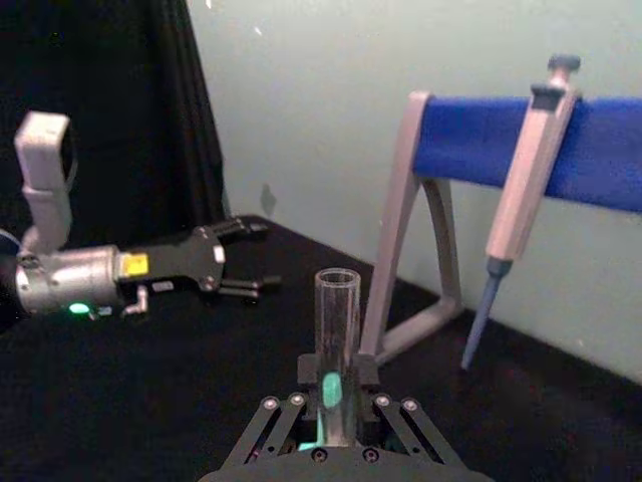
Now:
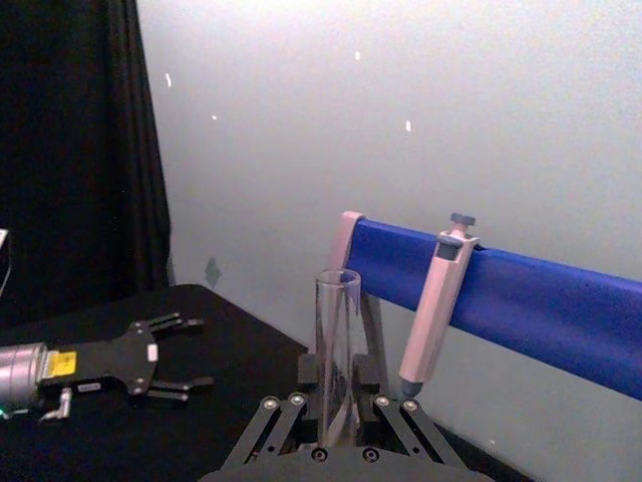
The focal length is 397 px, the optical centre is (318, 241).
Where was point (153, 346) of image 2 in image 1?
[220, 249]
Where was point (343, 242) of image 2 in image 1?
[412, 125]
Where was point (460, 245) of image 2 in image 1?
[562, 93]
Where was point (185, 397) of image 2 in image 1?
[255, 294]
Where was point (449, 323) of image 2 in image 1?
[545, 192]
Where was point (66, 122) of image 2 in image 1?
[111, 54]
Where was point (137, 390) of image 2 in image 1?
[209, 287]
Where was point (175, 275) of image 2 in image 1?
[230, 206]
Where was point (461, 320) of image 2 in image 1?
[560, 187]
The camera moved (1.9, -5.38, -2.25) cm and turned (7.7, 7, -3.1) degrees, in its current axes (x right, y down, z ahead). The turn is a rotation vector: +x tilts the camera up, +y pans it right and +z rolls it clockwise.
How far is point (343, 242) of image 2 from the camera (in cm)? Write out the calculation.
In image 1: (412, 125)
Lens distortion: small
Without the rotation = (412, 125) rotated by (-7.7, -7, 3.1) degrees = (364, 187)
Shift in y = 187 - 242 = -55 px
Pixels from centre = 187 - 241 = -54 px
Depth = (focal length * move down - pixels from centre * move ahead) / shift = (397 * (-5.38) - (-54) * (-2.25)) / (-55) = (-2135.86 - 121.5) / (-55) = -2257.36 / (-55) = 41.0 cm
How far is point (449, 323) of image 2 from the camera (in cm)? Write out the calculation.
In image 1: (545, 192)
Lens distortion: small
Without the rotation = (545, 192) rotated by (-7.7, -7, 3.1) degrees = (484, 257)
Shift in y = 257 - 323 = -66 px
Pixels from centre = 257 - 241 = 16 px
Depth = (focal length * move down - pixels from centre * move ahead) / shift = (397 * (-5.38) - 16 * (-2.25)) / (-66) = (-2135.86 - (-36)) / (-66) = -2099.86 / (-66) = 31.8 cm
